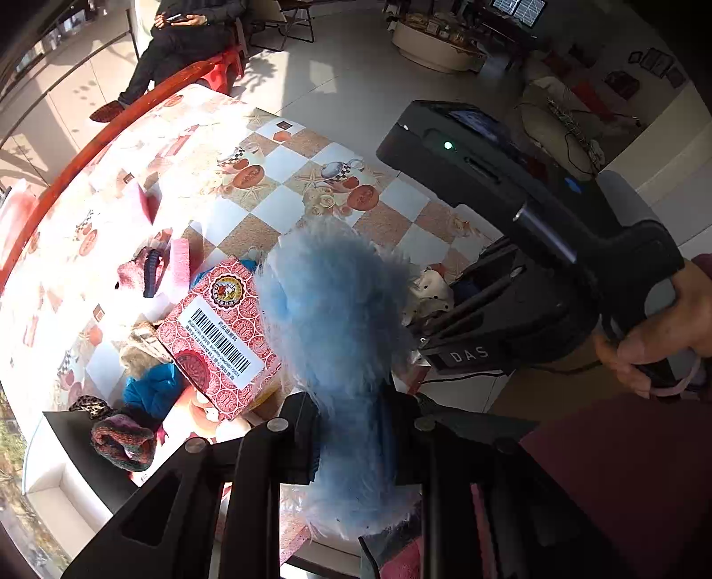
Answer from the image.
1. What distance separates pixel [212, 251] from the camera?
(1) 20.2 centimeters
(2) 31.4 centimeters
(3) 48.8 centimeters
2
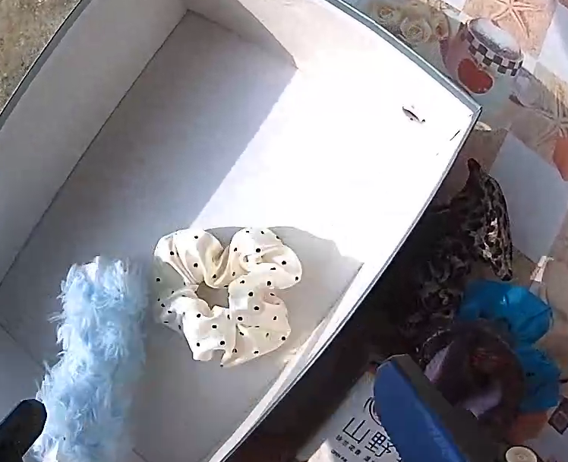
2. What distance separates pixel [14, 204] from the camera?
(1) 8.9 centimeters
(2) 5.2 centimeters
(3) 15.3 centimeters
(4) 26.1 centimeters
4
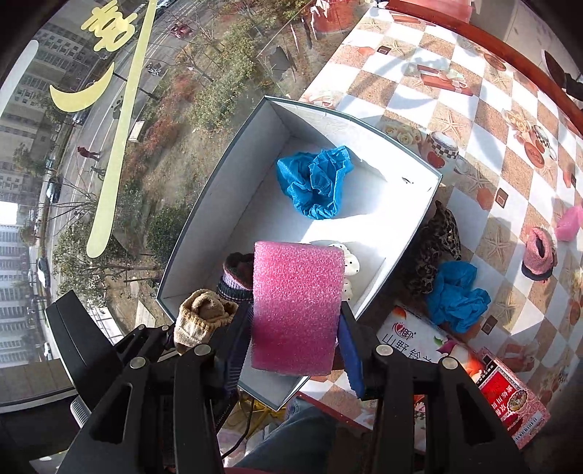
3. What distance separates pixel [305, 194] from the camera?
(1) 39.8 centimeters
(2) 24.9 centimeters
2
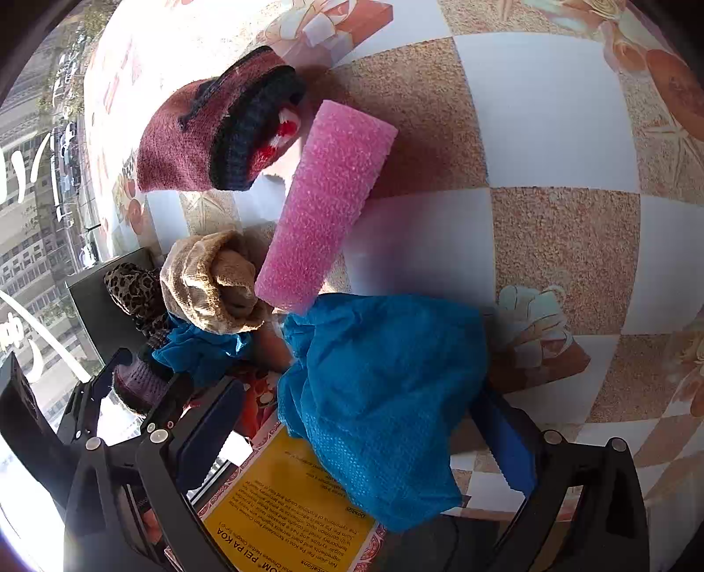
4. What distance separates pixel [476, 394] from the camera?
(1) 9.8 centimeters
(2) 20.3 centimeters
1
